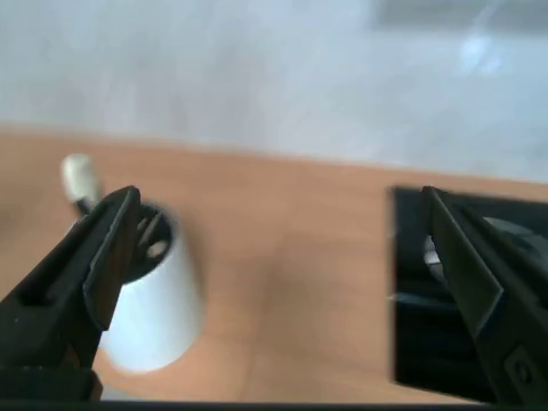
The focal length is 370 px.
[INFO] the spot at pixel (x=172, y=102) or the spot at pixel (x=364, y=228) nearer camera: The spot at pixel (x=364, y=228).
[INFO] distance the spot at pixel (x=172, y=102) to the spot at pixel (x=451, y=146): 58.2 cm.
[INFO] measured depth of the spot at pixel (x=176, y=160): 82.3 cm.
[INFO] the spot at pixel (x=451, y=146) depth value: 74.5 cm.
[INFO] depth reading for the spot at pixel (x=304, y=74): 71.2 cm.
